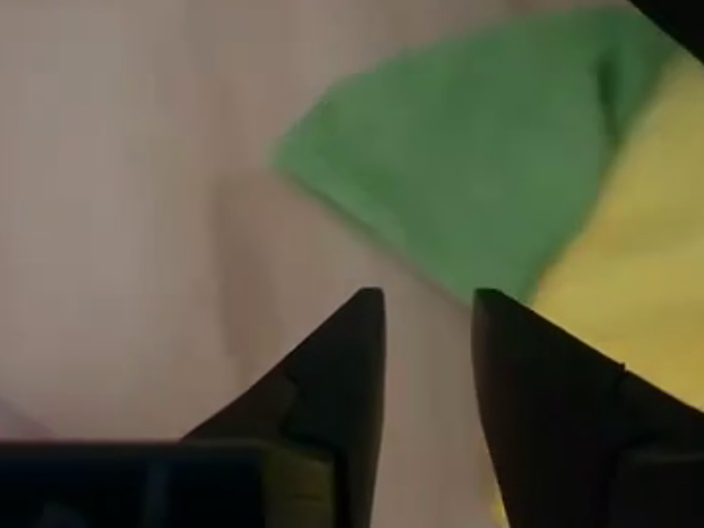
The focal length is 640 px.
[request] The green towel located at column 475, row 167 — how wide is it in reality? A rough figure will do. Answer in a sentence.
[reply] Edge to edge, the green towel located at column 475, row 167 spans 0.09 m.
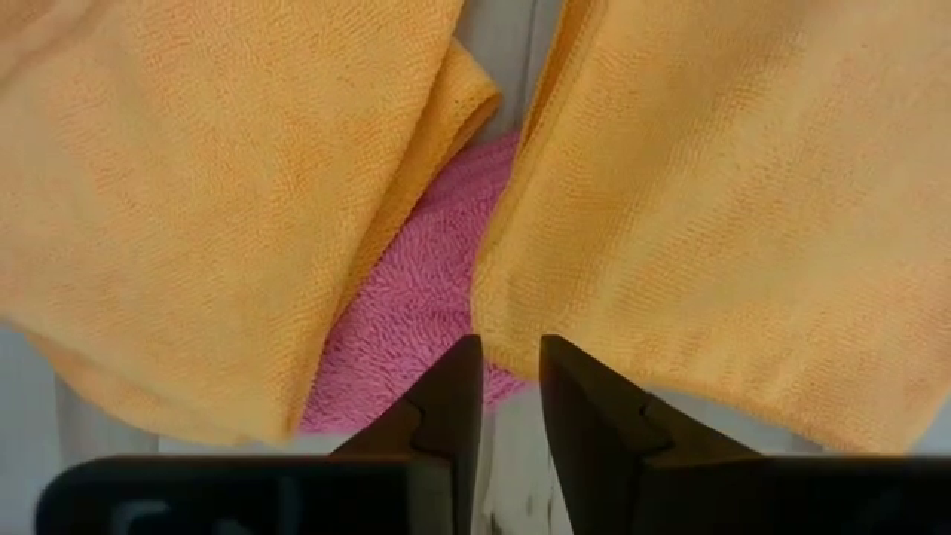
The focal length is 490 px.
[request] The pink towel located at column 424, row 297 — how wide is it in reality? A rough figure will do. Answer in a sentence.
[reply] Edge to edge, the pink towel located at column 424, row 297 spans 0.04 m.
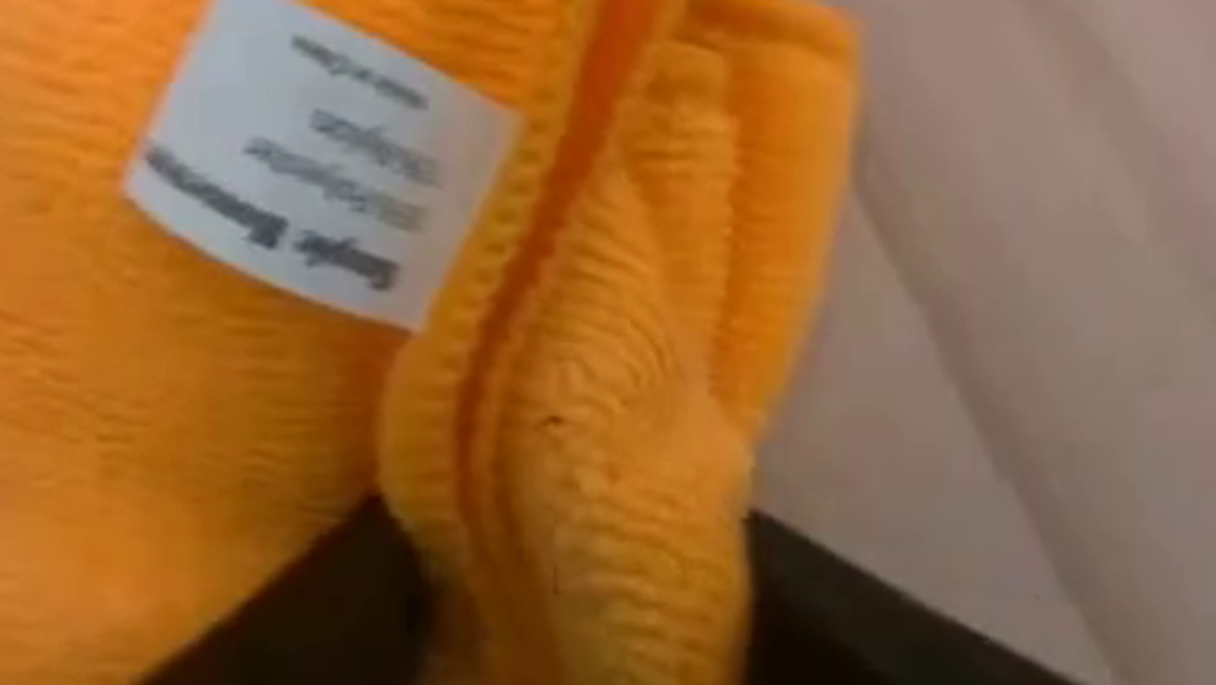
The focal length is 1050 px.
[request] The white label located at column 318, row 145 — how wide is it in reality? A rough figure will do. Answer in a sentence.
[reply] Edge to edge, the white label located at column 318, row 145 spans 0.03 m.
